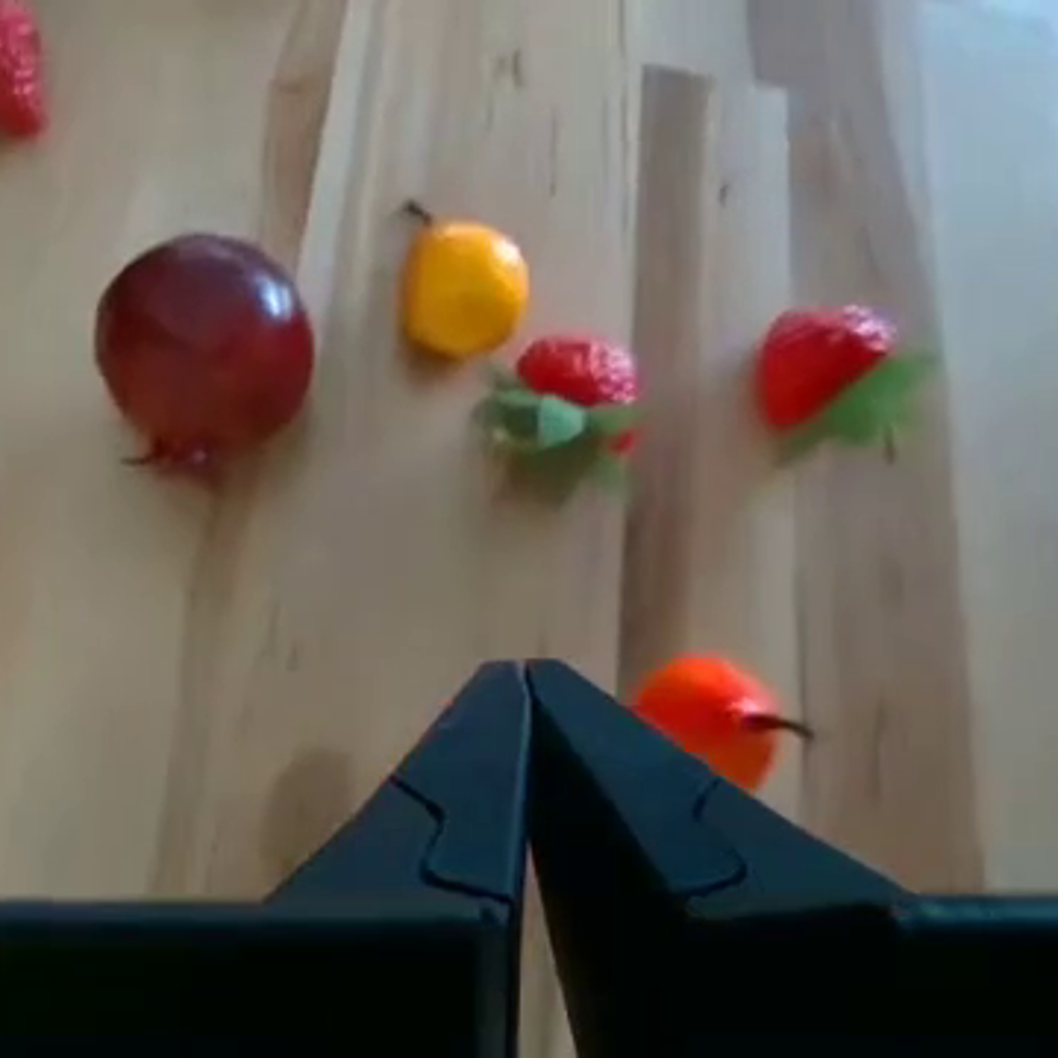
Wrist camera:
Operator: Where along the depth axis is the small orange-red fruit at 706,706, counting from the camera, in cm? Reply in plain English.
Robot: The depth of the small orange-red fruit at 706,706 is 19.6 cm.
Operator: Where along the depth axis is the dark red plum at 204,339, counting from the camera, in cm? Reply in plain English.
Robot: The depth of the dark red plum at 204,339 is 19.1 cm.
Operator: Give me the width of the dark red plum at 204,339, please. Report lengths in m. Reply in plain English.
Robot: The width across the dark red plum at 204,339 works out to 0.043 m.
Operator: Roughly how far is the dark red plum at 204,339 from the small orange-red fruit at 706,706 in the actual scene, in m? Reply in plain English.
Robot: distance from the dark red plum at 204,339 to the small orange-red fruit at 706,706 is roughly 0.127 m
